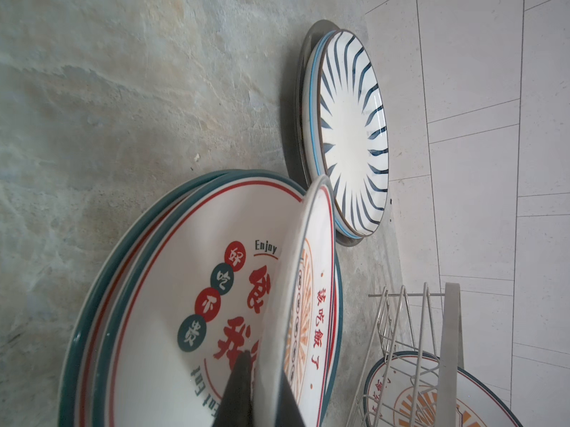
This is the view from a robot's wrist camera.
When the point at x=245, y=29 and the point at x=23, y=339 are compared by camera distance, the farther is the point at x=245, y=29.
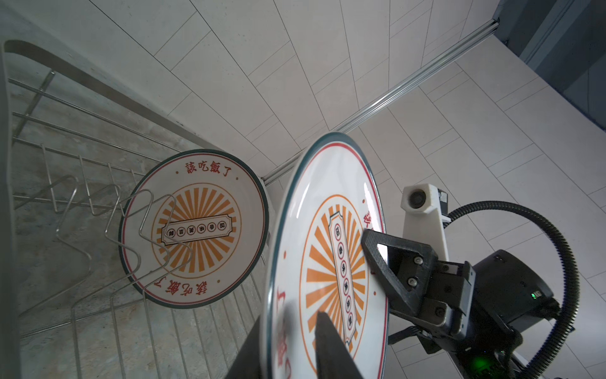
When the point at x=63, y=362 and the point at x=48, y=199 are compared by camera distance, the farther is the point at x=48, y=199.
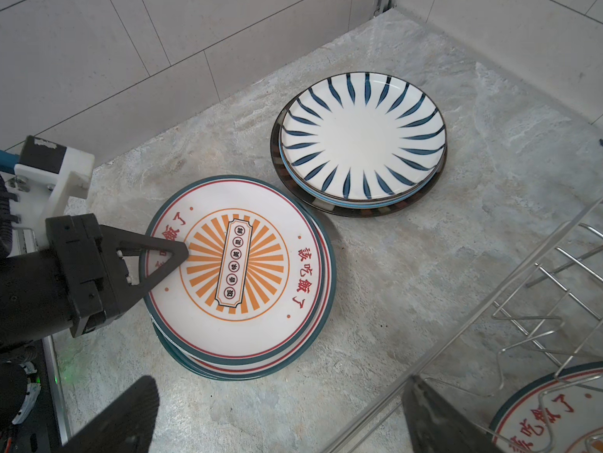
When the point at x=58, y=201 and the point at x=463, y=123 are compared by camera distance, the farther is the point at x=463, y=123.
